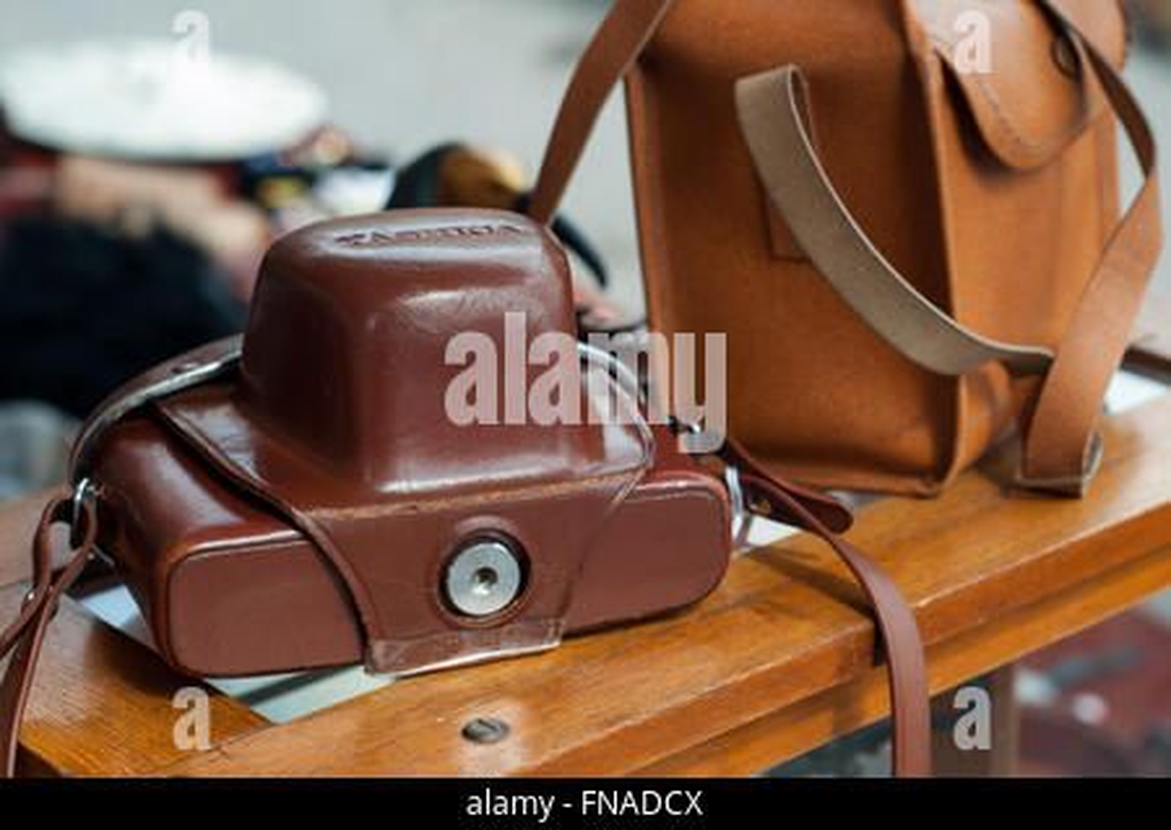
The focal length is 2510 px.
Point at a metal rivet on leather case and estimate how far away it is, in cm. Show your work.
Pixel: (482, 578)
Edges: (454, 607), (511, 550)
Size in the image = √((511 − 454)² + (607 − 550)²) = 81 px
Actual size ≈ 1.9 cm
Depth = focal length × actual size / size in the image = 2510 × 1.9 / 81 = 58.9 cm
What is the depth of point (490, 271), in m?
0.596
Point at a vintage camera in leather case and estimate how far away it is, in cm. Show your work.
Pixel: (386, 472)
Edges: (84, 467), (709, 472)
Size in the image = √((709 − 84)² + (472 − 467)²) = 625 px
Actual size ≈ 14.8 cm
Depth = focal length × actual size / size in the image = 2510 × 14.8 / 625 = 59.4 cm
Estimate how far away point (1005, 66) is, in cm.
69.3
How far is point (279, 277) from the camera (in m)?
0.603
